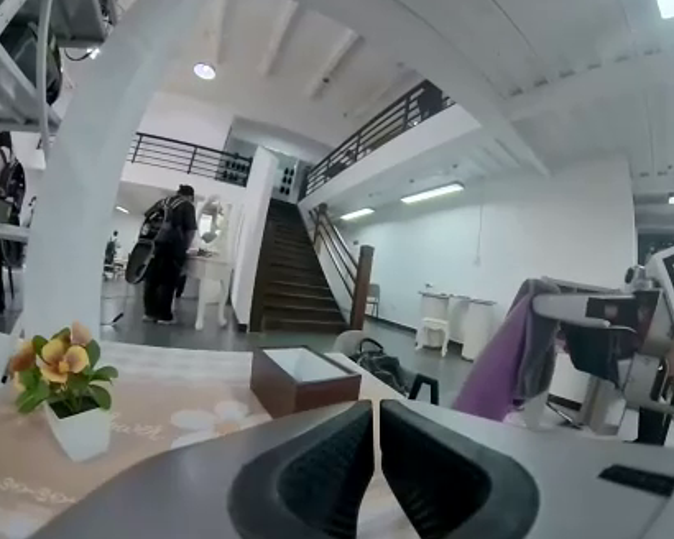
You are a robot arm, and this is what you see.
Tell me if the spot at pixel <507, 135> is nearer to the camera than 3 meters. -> yes
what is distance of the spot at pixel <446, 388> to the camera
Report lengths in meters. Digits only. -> 1.88
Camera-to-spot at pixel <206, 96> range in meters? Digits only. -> 5.45
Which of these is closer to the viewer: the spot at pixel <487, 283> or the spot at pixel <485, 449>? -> spot at pixel <485, 449>
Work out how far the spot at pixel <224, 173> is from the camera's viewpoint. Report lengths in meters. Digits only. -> 6.25
